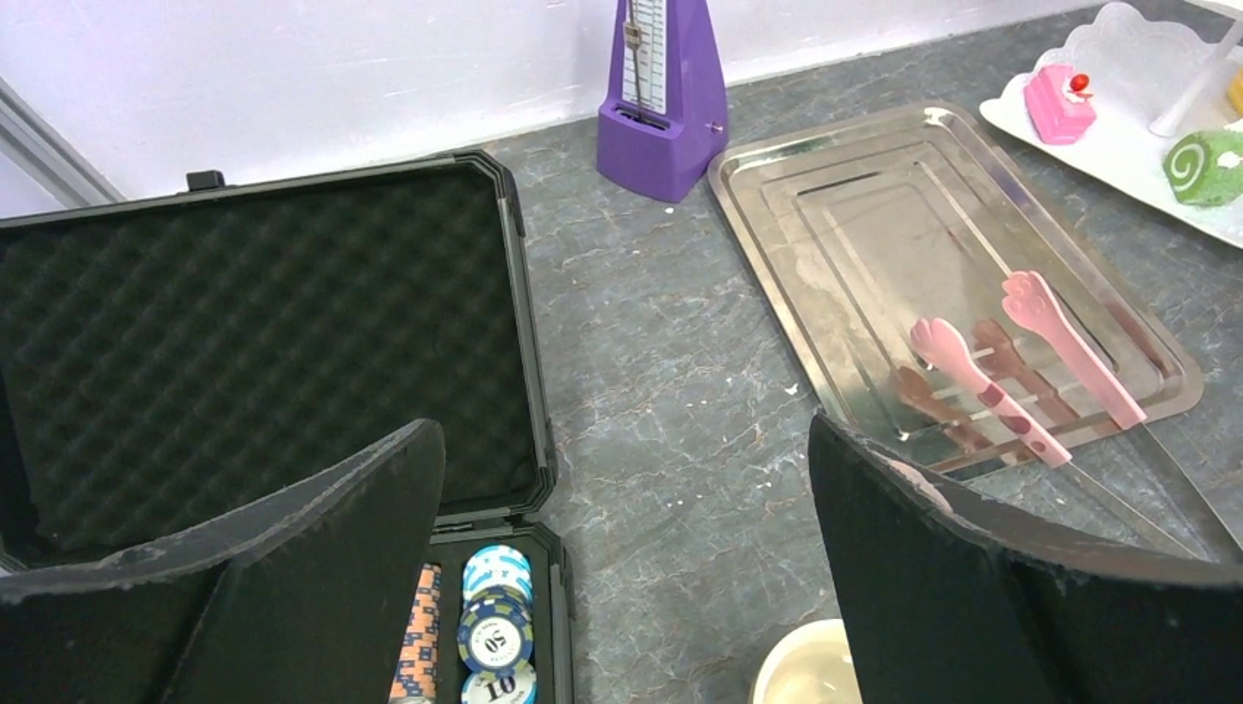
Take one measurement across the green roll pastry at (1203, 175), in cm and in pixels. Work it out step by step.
Physical size ≈ 5.9 cm
Edge pixels: (1203, 131), (1203, 206)
Size in the image = 206 − 131 = 75 px
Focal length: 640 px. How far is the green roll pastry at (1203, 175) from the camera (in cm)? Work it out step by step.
Distance = focal length × physical size ÷ size in the image = 640 × 5.9 ÷ 75 = 50.3 cm
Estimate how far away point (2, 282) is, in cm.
36.7
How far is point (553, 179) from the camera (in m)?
0.597
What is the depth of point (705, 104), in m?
0.541
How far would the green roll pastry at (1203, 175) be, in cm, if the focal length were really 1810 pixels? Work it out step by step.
Distance = focal length × physical size ÷ size in the image = 1810 × 5.9 ÷ 75 = 142.4 cm
